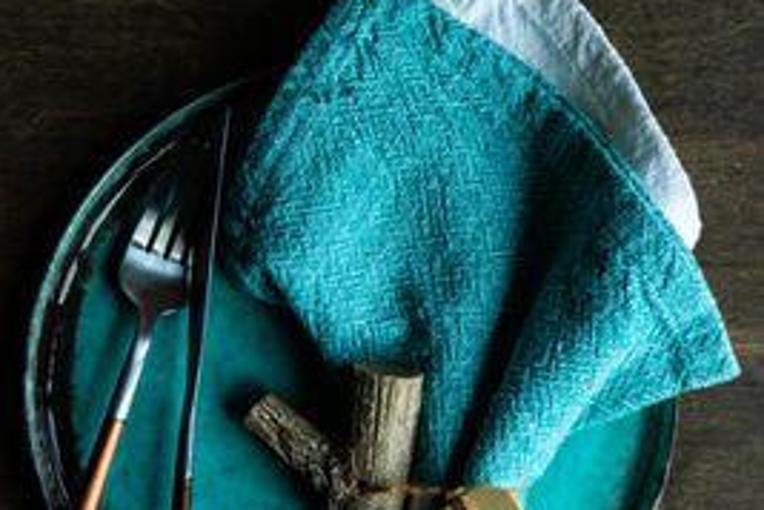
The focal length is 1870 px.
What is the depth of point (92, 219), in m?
0.667
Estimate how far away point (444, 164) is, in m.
0.651
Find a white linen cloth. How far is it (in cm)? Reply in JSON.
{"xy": [628, 121], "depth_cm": 64.9}
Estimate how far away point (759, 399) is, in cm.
68.9
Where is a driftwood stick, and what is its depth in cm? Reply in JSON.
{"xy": [376, 471], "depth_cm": 64.6}
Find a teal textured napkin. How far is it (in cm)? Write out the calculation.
Location: (464, 239)
Edges: (293, 73), (642, 405)
Size in pixels = √((642 - 293)² + (405 - 73)²) = 482 px
Actual size ≈ 16.6 cm
Distance from the camera = focal length × actual size / size in pixels = 1870 × 16.6 / 482 = 64.4 cm
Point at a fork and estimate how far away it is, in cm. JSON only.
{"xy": [153, 299], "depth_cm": 66.1}
